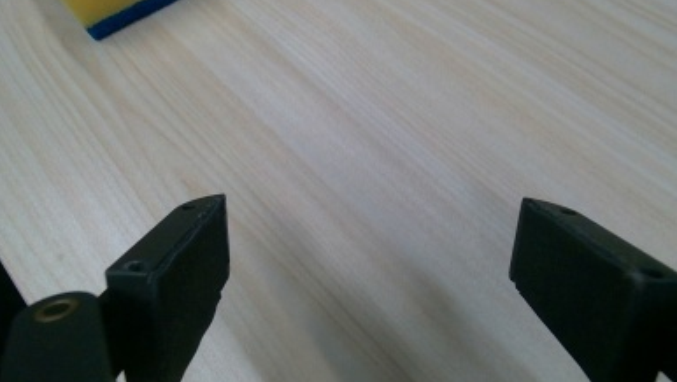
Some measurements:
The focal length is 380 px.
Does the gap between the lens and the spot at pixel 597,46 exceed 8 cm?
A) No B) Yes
B
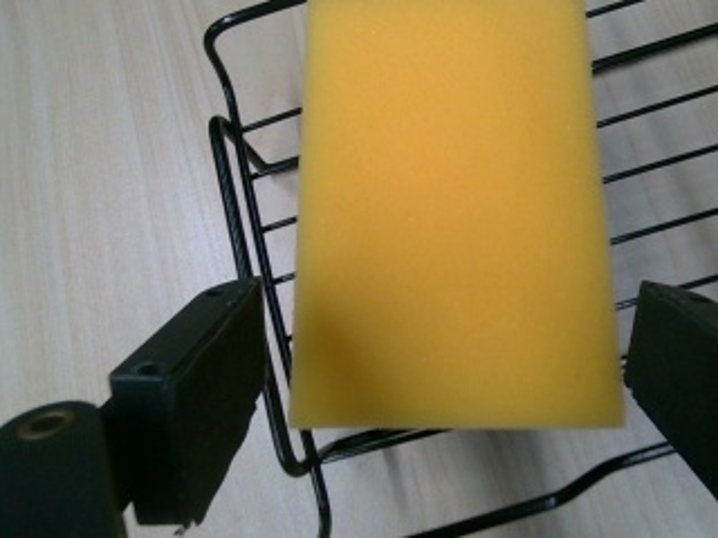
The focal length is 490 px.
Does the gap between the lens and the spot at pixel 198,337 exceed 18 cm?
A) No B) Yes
A
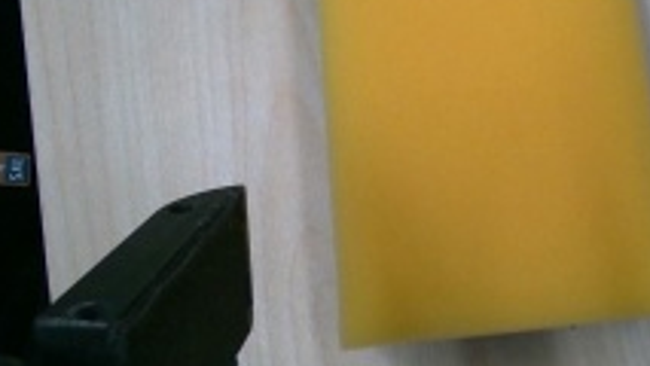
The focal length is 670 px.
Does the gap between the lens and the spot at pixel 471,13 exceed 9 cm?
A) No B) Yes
B
